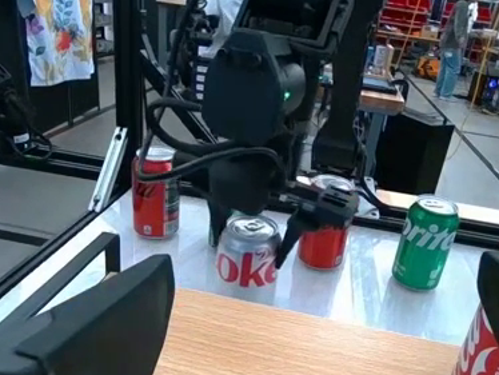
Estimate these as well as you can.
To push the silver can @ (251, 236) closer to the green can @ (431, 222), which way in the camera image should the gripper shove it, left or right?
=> right
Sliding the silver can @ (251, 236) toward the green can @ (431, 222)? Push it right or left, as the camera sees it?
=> right
